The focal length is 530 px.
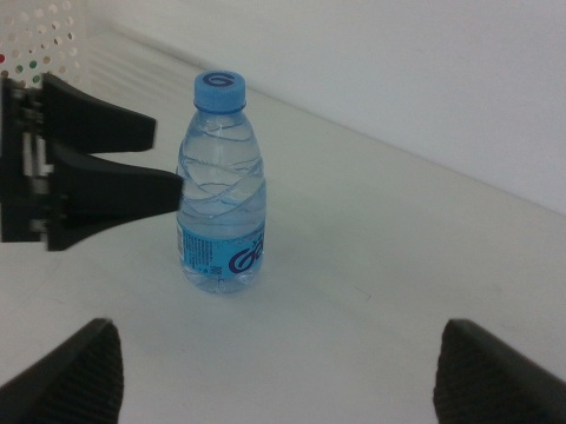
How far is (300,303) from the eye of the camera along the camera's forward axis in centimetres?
40.9

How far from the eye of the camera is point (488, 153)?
53.7 cm

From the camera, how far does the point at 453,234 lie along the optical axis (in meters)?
0.485

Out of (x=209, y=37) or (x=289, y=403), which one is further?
(x=209, y=37)

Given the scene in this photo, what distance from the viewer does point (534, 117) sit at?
1.623 feet

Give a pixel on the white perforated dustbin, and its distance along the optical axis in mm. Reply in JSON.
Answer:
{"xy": [43, 34], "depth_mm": 521}

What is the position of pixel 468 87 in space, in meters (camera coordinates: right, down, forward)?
(0.176, -0.118, 0.518)

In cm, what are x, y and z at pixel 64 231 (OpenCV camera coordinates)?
(-10.7, 1.0, 25.7)

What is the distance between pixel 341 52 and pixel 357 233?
0.721ft

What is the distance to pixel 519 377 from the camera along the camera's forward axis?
0.296ft

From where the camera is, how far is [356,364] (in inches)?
14.54

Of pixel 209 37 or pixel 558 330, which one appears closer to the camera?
pixel 558 330

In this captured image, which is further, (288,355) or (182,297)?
(182,297)

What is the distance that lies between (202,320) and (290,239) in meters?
0.114

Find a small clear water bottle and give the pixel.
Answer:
[221, 187]

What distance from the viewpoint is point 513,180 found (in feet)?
1.756

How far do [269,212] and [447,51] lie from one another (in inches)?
8.96

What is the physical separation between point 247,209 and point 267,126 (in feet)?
0.891

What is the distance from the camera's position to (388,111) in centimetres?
58.2
